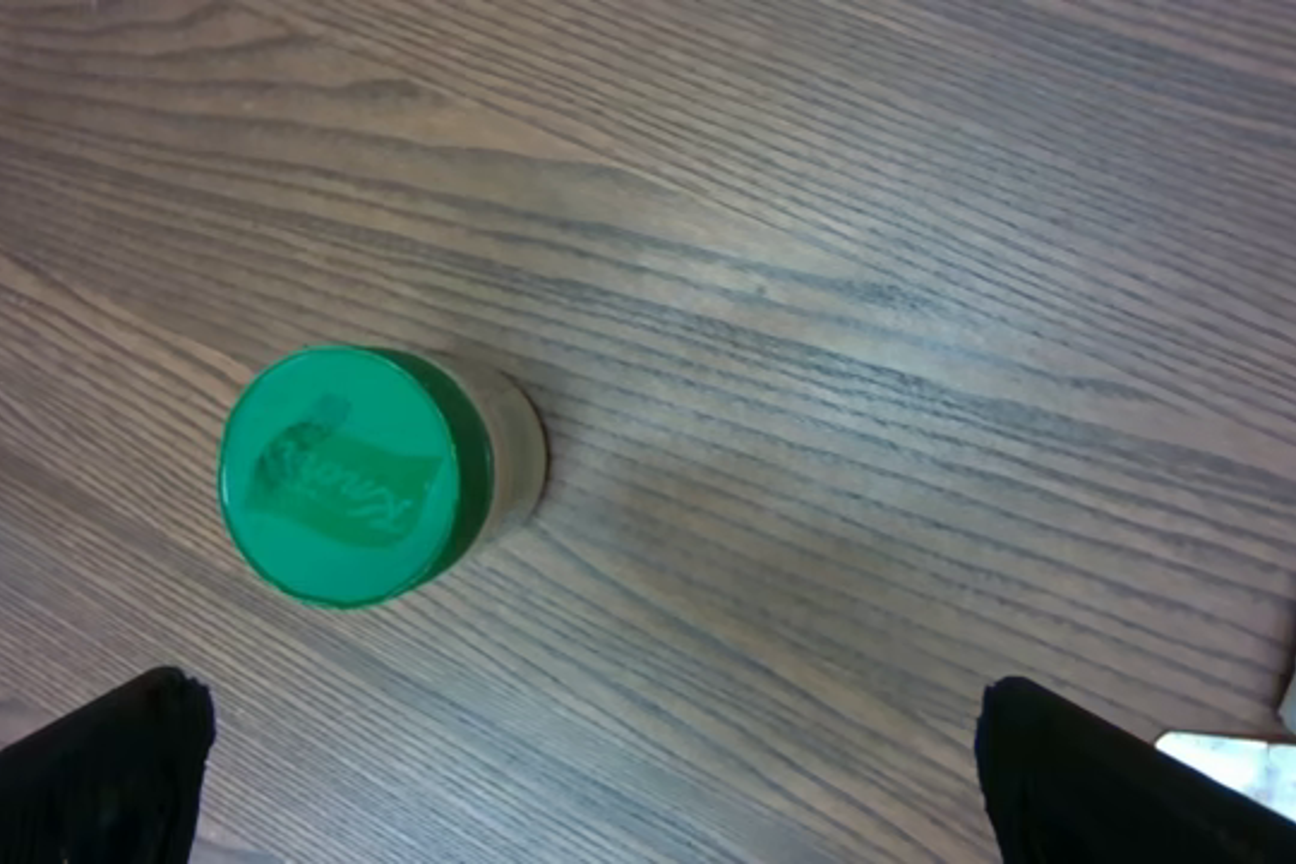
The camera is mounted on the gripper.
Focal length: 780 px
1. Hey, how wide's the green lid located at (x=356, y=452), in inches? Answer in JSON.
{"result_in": 2.7}
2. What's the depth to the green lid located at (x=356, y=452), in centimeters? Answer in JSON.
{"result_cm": 18.9}
